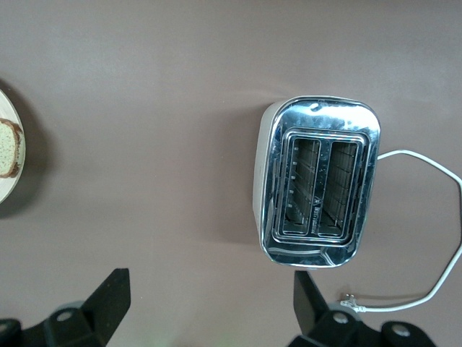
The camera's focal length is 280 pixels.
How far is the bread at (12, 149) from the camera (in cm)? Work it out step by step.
True span ≈ 10.4 cm
Opposite edges: (12, 122), (12, 176)
Apparent span = 176 − 122 = 54 px
Depth = focal length × true span ÷ apparent span = 280 × 10.4 ÷ 54 = 53.9 cm
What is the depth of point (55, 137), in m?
0.552
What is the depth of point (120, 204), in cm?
58.1
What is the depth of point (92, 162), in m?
0.562
